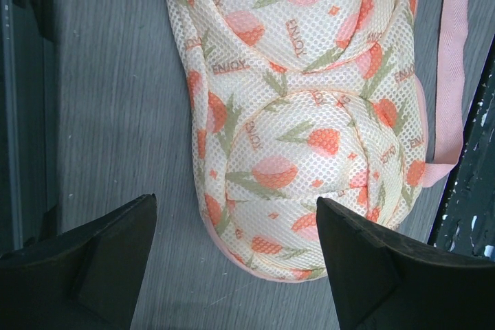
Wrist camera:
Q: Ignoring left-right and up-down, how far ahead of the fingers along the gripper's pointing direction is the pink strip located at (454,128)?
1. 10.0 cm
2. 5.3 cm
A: 1.
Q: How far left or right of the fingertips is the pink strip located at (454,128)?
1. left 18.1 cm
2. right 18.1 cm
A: 2.
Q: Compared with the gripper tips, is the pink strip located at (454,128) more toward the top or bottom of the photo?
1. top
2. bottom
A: 1.
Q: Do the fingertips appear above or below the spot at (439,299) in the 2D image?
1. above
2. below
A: 1.
